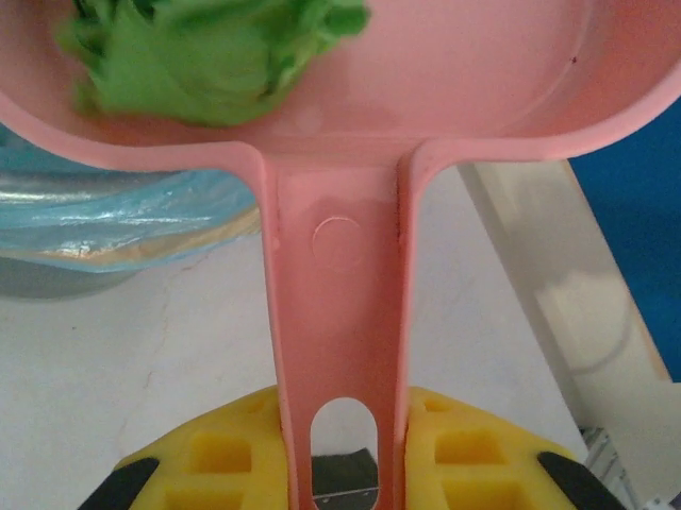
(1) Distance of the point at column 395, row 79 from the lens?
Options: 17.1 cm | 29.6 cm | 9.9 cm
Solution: 9.9 cm
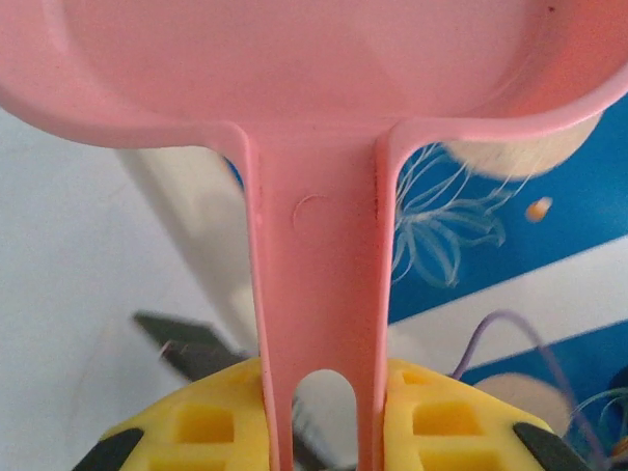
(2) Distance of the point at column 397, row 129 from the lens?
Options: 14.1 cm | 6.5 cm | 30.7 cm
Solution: 6.5 cm
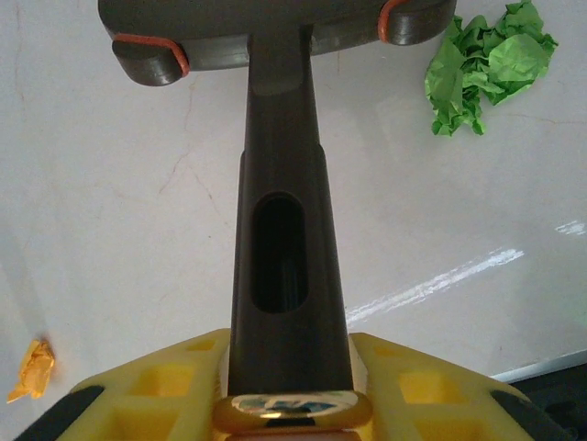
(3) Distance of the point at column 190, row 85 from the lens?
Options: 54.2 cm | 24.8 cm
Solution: 24.8 cm
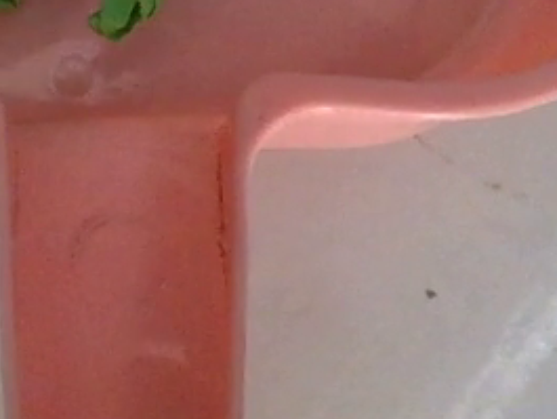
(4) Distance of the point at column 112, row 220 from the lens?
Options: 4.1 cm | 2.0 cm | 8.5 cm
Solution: 8.5 cm
